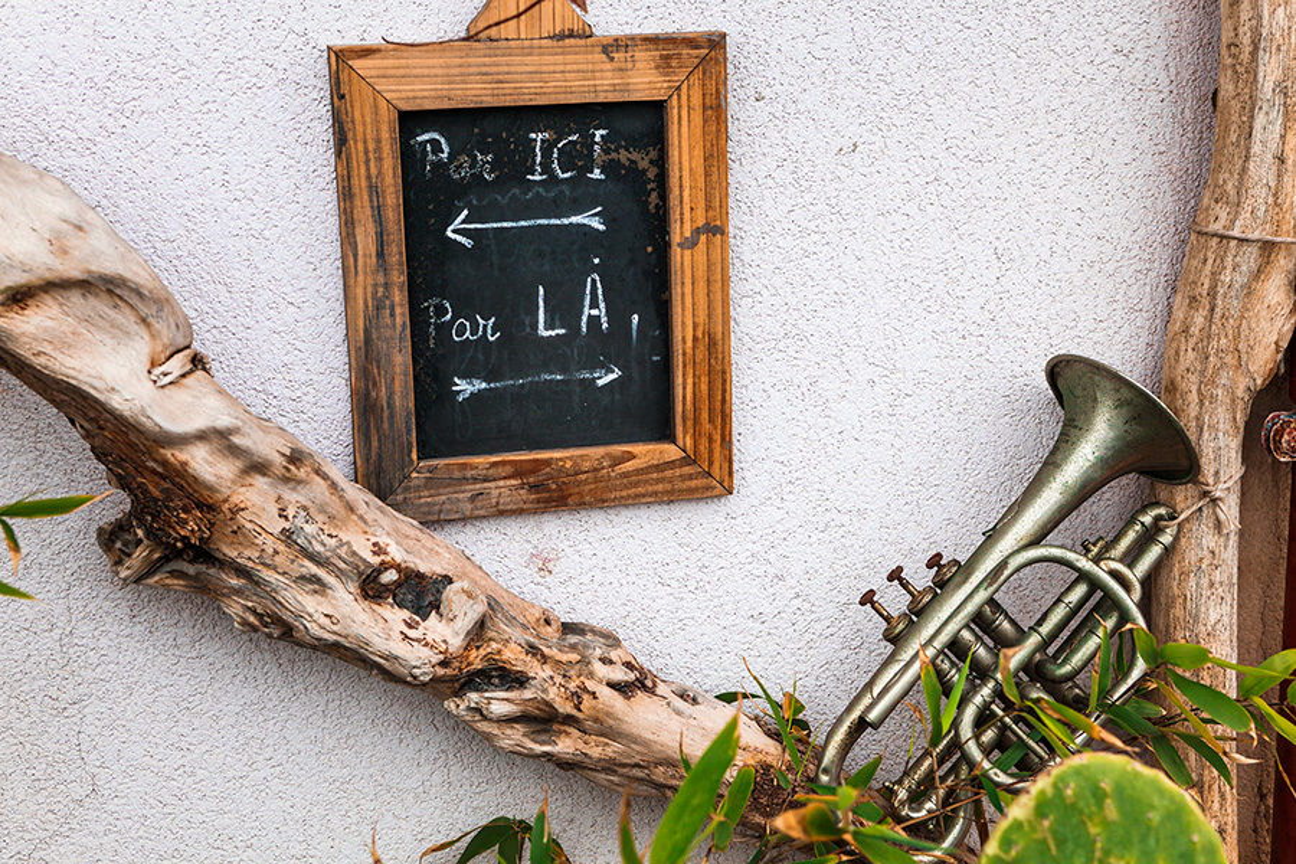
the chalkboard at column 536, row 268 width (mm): 242
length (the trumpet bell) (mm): 123
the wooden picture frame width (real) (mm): 240
